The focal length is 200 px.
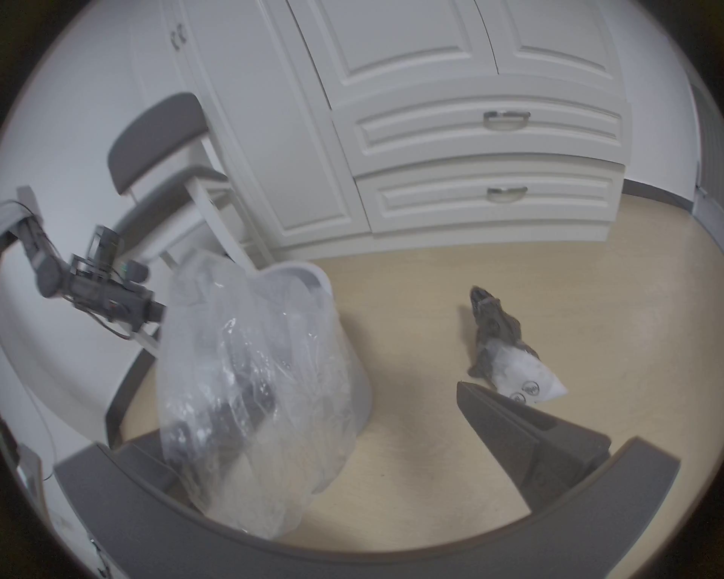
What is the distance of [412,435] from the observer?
259 millimetres

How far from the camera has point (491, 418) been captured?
0.199 feet

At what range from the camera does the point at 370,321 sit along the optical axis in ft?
1.515

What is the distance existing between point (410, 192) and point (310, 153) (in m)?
0.297

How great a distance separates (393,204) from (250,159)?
487mm

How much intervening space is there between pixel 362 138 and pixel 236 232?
680 millimetres

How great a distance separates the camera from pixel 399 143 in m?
0.391

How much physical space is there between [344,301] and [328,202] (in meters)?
0.307

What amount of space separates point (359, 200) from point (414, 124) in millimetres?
252

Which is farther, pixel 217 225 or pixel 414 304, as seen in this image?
pixel 414 304

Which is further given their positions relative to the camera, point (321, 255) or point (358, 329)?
point (321, 255)

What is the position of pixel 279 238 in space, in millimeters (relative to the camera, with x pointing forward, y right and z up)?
(730, -327, 206)

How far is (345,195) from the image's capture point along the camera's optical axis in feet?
1.767

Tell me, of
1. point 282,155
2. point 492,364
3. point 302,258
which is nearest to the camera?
point 492,364

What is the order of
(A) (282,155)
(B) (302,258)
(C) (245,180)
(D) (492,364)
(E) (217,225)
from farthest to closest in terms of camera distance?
(B) (302,258)
(C) (245,180)
(A) (282,155)
(E) (217,225)
(D) (492,364)

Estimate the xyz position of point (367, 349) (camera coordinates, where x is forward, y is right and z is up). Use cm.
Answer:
(40.7, 1.2, -12.5)

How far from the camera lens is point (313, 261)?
77.5 cm

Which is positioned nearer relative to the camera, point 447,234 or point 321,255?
point 447,234

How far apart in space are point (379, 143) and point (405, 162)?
7.9 centimetres

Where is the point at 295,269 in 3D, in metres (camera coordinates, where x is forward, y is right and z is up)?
(0.254, -0.089, 0.028)

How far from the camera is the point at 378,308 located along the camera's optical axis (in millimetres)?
484

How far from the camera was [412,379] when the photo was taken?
1.078ft

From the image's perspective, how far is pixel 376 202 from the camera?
530 millimetres
